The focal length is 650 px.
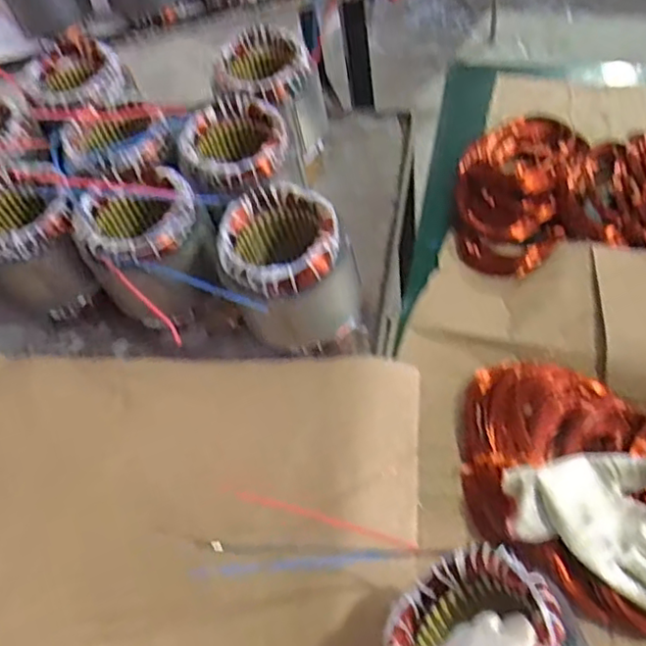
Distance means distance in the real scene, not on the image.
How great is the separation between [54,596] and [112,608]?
6.5 cm

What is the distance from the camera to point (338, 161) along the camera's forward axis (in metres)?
1.063

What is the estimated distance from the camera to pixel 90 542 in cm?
74.6

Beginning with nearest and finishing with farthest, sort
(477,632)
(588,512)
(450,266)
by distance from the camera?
(477,632) < (588,512) < (450,266)

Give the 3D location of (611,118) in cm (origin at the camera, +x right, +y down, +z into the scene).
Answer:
(51.7, -36.7, 111.9)

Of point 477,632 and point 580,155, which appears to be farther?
point 580,155

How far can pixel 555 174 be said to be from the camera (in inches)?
40.10

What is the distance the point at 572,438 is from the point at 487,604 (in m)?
0.240

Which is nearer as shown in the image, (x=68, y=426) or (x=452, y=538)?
(x=452, y=538)

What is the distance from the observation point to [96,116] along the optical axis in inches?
36.80

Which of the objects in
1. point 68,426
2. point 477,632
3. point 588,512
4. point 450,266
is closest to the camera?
point 477,632

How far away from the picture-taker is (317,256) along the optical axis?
739mm

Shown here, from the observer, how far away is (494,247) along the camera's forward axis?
945 millimetres

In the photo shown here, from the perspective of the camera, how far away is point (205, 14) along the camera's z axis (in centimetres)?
136.0

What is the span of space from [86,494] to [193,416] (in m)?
0.142

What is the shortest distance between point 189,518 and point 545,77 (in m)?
0.965

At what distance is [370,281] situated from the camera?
0.914 m

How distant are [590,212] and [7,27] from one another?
120.8 centimetres

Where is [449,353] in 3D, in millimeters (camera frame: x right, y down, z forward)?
(163, 39, 835)

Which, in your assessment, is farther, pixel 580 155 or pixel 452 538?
pixel 580 155

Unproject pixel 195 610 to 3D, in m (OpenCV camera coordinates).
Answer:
(-0.126, 0.288, 0.689)

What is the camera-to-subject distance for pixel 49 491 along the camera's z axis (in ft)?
2.578

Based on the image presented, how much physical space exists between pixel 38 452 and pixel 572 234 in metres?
0.784
